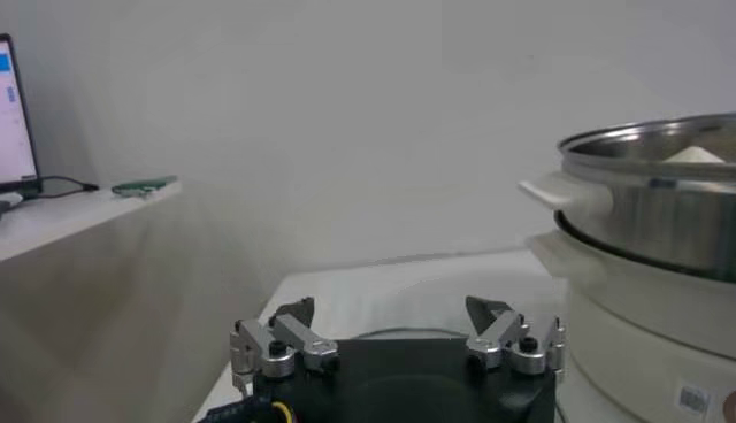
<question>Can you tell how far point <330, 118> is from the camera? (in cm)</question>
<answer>63.4 cm.</answer>
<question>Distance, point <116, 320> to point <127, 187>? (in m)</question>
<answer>0.399 m.</answer>
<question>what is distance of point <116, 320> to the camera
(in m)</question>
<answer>0.759 m.</answer>
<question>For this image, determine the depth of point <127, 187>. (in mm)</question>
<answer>509 mm.</answer>
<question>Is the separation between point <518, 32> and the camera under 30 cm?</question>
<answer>Nope.</answer>
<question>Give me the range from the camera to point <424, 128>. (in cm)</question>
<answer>62.7 cm.</answer>
